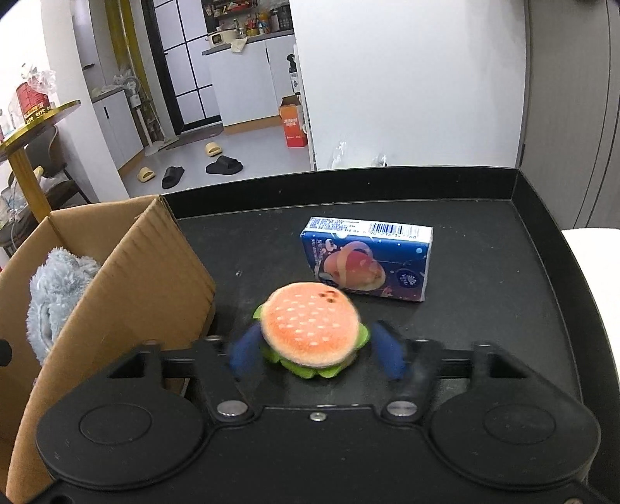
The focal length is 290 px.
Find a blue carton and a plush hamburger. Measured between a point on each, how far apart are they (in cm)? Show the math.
Blue carton: at (373, 258), depth ~ 15.0 cm
Plush hamburger: at (313, 331), depth ~ 13.4 cm
Gap in the image plane ~ 4.7 cm
Depth gap = 15.0 - 13.4 = 1.6 cm
Total distance = sqrt(gap in the image plane**2 + depth gap**2) = sqrt(4.7**2 + 1.6**2) = 5.0 cm
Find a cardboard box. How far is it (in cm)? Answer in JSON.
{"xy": [291, 113], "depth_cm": 147.3}
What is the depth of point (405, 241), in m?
0.14
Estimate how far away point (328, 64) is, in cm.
80.7
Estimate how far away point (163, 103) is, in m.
2.21
